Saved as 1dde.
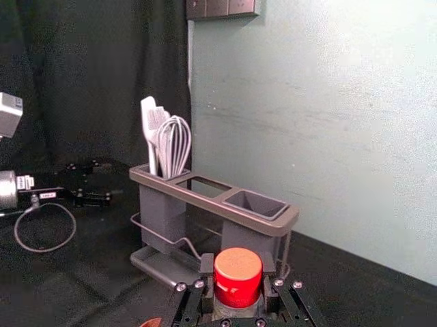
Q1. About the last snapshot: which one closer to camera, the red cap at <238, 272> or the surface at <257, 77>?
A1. the red cap at <238, 272>

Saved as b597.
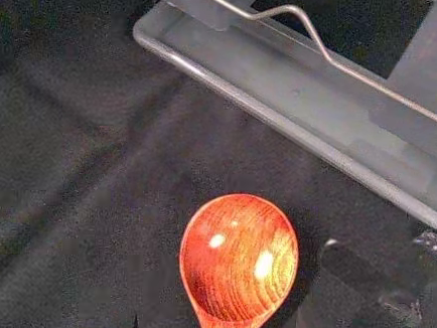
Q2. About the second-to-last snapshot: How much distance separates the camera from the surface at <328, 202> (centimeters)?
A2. ~80.0 centimeters

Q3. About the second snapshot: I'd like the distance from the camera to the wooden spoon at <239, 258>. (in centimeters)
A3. ~20.6 centimeters

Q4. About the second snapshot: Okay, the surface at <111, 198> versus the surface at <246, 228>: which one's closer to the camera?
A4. the surface at <246, 228>

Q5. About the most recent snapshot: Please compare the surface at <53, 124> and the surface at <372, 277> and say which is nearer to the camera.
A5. the surface at <372, 277>

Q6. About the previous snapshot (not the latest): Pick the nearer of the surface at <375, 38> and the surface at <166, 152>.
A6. the surface at <166, 152>

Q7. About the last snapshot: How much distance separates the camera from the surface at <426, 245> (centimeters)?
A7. ~22.8 centimeters

